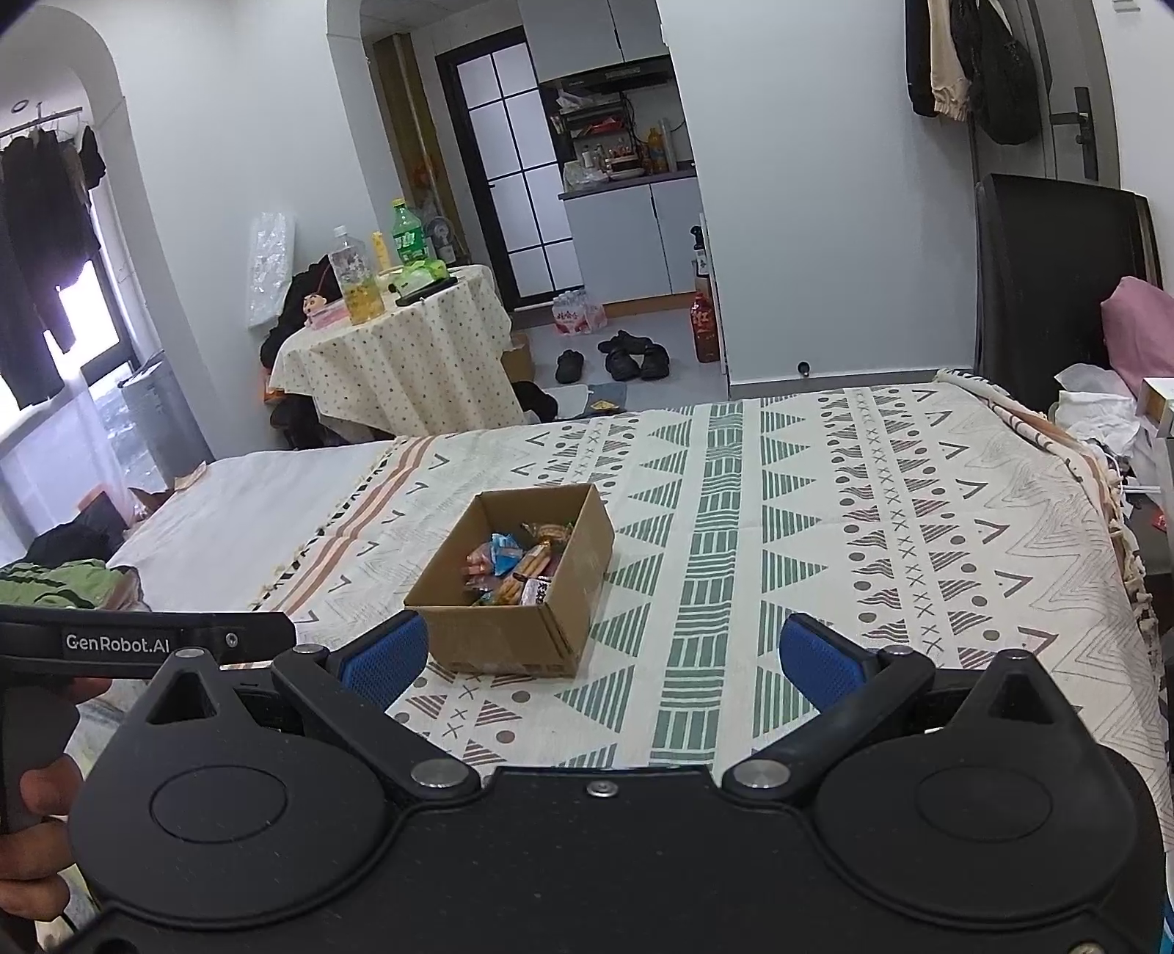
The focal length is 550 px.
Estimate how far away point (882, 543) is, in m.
0.536
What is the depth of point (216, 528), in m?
0.948
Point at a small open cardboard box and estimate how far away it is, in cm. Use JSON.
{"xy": [507, 632], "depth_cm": 45.5}
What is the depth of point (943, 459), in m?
0.610
